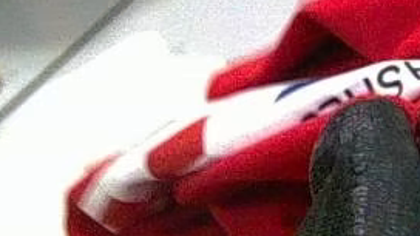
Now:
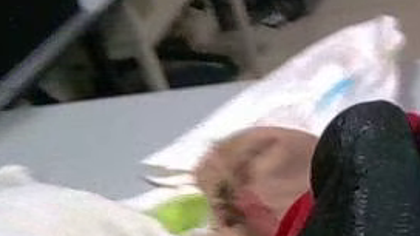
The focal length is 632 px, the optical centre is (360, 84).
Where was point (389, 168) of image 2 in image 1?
on the gripper
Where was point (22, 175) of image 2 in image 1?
[157, 47]
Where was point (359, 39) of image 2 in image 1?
out of view
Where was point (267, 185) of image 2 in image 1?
out of view
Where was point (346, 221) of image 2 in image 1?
on the gripper
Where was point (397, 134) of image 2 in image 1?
on the gripper
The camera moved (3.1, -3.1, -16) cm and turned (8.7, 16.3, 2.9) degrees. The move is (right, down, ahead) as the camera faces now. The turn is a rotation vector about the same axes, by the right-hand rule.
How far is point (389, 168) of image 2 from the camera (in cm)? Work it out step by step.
In image 1: it moves with the camera, so can't triangulate
Depth by eye ≈ 7.4 cm
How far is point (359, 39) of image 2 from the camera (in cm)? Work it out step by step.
In image 1: out of view, so can't triangulate
Depth by eye ≈ 61.4 cm
